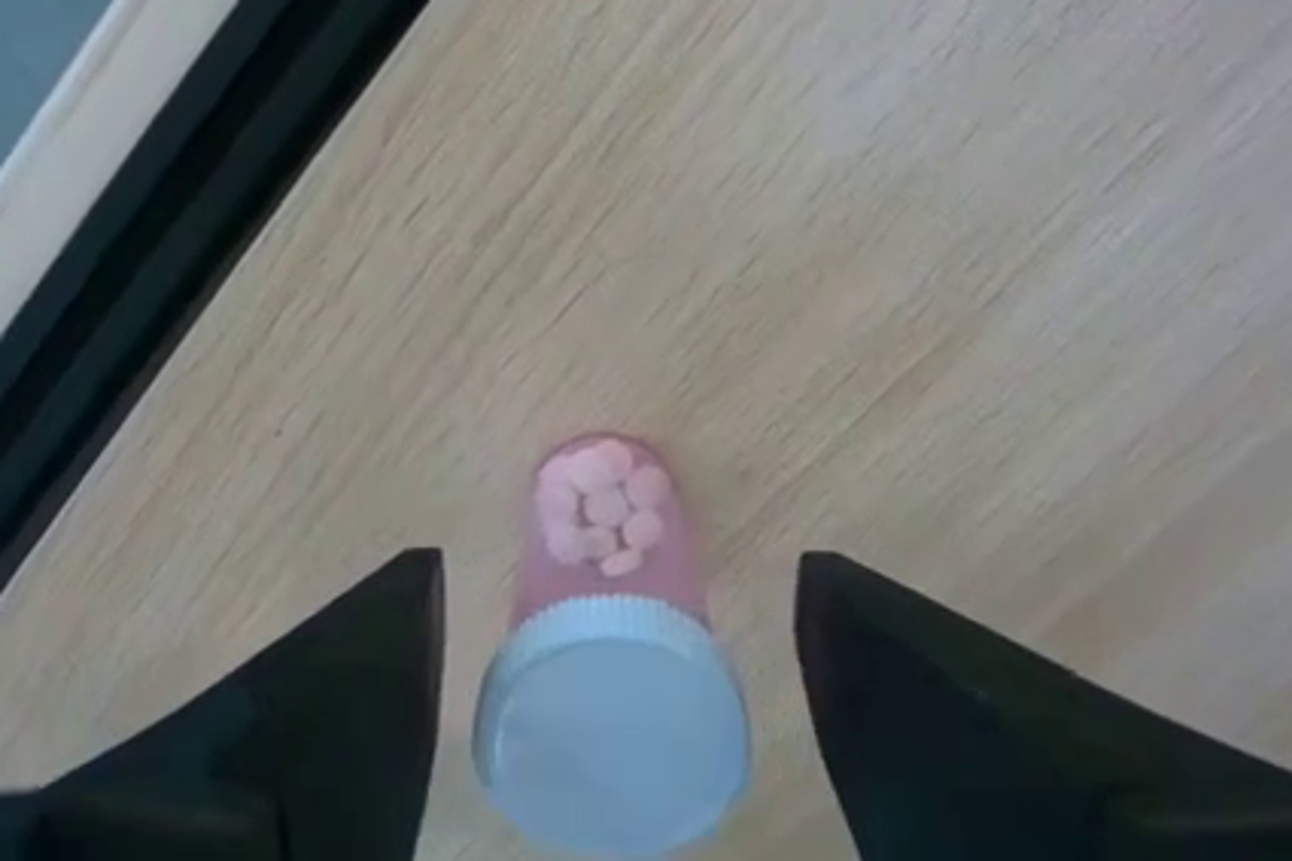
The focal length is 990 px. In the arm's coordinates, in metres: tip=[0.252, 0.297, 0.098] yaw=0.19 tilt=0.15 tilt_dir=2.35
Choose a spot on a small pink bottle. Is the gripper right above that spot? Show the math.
Small pink bottle: pixel (609, 734)
Where the gripper would land: (625, 592)
Offset right in the picture ≈ -0.001 m
Offset up in the picture ≈ -0.006 m
Picture right, in the arm's axes = (cos(yaw), sin(yaw)) = (cos(0.19), sin(0.19)) = (0.982, 0.189)
Picture up, in the arm's axes = (-sin(yaw), cos(yaw)) = (-0.189, 0.982)
Move = offset right × picture right + offset up × picture up = -0.001 × (0.982, 0.189) + (-0.006) × (-0.189, 0.982) = (0.000, -0.006) m
New position = tip + move = (0.252, 0.297) + (0.000, -0.006) = (0.252, 0.291) m
Distance to move = √(0.000² + (-0.006)²) = 0.006 m
Lined up (within 0.02 m)? 0.006 < 0.02, so yes
